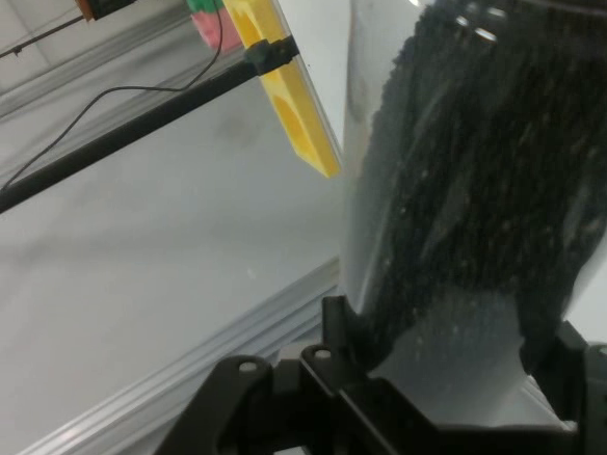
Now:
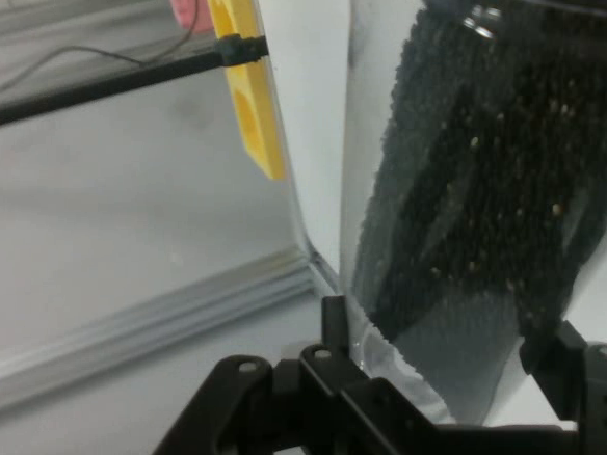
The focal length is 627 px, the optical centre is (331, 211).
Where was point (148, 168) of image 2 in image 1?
[207, 192]
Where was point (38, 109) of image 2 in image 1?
[91, 157]
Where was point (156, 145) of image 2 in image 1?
[210, 168]
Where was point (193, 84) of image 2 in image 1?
[233, 100]
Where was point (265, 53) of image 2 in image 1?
[296, 52]
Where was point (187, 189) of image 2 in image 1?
[248, 204]
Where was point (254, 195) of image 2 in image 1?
[313, 197]
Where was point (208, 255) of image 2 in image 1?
[281, 264]
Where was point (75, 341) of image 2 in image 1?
[172, 372]
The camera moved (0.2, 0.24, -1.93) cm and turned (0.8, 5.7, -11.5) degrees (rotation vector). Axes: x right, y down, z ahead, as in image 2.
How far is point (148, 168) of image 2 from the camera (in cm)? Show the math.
In image 1: (207, 192)
Lens distortion: small
Corrected for the turn = (207, 192) rotated by (-0.8, -5.7, 11.5) degrees = (147, 169)
Parallax in x = 147 - 148 = -1 px, too small to triangulate
Depth by eye ~ 137.5 cm
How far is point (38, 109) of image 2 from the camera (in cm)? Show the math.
In image 1: (91, 157)
Lens distortion: small
Corrected for the turn = (91, 157) rotated by (-0.8, -5.7, 11.5) degrees = (33, 108)
Parallax in x = 33 - 38 = -5 px, too small to triangulate
Depth by eye ~ 68.2 cm
